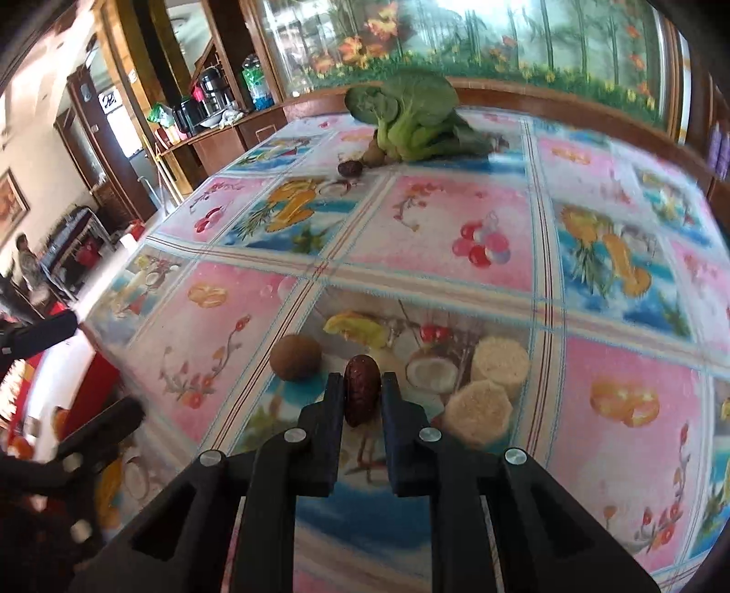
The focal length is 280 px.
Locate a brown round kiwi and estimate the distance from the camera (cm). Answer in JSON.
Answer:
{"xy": [295, 357], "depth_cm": 12.8}

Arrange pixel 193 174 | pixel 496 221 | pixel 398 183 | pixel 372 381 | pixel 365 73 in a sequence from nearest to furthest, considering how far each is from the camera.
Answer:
pixel 372 381 → pixel 496 221 → pixel 398 183 → pixel 365 73 → pixel 193 174

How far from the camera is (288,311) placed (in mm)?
164

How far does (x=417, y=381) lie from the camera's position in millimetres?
123

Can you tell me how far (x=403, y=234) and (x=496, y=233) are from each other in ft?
0.212

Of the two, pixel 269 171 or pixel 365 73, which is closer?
pixel 269 171

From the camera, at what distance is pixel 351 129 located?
1.185ft

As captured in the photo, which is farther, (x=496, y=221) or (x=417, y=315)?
(x=496, y=221)

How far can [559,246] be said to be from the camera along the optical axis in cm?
15.2

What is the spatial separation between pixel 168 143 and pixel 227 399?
193.2 cm

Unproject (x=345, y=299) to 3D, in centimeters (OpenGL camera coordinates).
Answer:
(-0.9, 0.5, -16.1)

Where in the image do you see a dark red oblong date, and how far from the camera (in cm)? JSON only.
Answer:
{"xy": [362, 389], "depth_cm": 11.2}

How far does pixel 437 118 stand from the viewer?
21.0 centimetres

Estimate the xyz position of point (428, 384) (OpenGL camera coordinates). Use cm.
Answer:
(3.0, -3.4, -12.1)

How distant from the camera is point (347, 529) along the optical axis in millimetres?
88

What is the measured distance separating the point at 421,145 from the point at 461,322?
196 mm

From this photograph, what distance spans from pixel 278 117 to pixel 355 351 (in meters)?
1.338

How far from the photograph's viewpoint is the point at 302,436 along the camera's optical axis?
75mm

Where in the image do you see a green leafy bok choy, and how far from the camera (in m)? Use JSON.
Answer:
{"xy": [410, 119], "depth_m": 0.220}

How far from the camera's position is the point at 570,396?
0.098 meters
